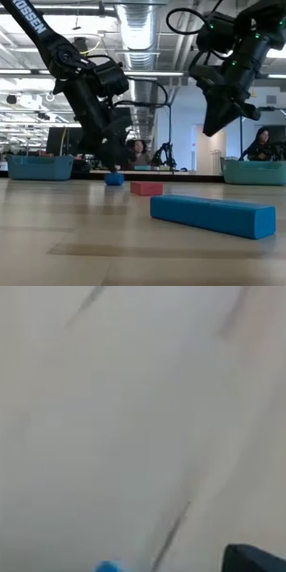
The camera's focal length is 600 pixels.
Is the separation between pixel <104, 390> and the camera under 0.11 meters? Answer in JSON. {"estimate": false}
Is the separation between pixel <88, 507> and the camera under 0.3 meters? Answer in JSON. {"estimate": true}
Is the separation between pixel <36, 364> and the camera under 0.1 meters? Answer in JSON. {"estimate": false}
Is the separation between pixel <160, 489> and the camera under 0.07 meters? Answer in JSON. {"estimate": false}
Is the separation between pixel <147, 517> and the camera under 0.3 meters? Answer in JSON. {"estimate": true}
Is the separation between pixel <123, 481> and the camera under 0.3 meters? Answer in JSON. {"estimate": true}
